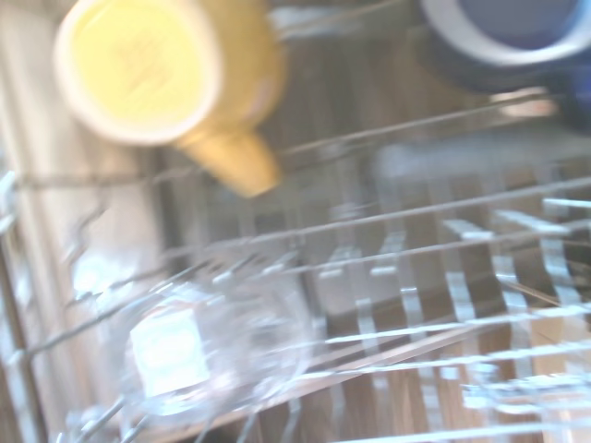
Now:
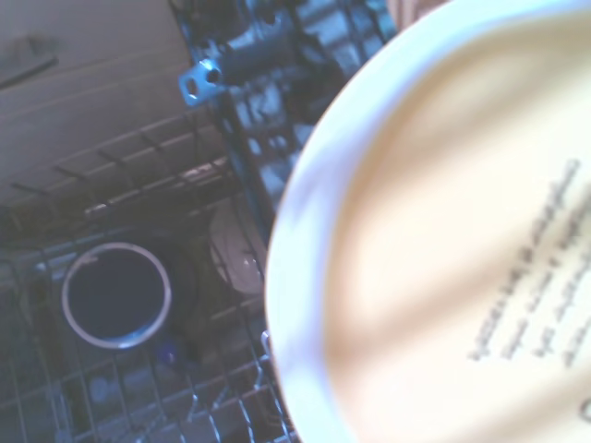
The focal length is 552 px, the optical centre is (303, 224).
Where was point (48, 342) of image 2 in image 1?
[329, 81]
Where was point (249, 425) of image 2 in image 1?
out of view
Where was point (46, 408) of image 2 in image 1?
[314, 170]
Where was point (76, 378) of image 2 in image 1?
[360, 139]
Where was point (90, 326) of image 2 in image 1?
[488, 17]
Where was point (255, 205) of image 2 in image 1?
out of view
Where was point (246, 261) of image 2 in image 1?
out of view
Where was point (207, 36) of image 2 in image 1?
out of view
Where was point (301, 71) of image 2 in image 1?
out of view
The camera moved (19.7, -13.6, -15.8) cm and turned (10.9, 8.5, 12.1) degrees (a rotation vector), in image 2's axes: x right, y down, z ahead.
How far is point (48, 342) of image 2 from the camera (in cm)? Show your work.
Same point in image 1: (329, 81)
Lens distortion: small
Corrected for the turn = (329, 81) rotated by (-10.9, -8.5, -12.1) degrees = (229, 194)
Parallax in x = 229 - 48 = 181 px
Pixels from centre = 229 - 303 = -74 px
Depth = (focal length * move right - pixels from centre * move ahead) / parallax = (552 * 19.7 - (-74) * (-15.8)) / 181 = (10874.4 - 1169.2) / 181 = 9705.2 / 181 = 53.6 cm
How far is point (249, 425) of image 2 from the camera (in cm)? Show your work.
Same point in image 1: out of view, so can't triangulate
Estimated depth: about 53.5 cm
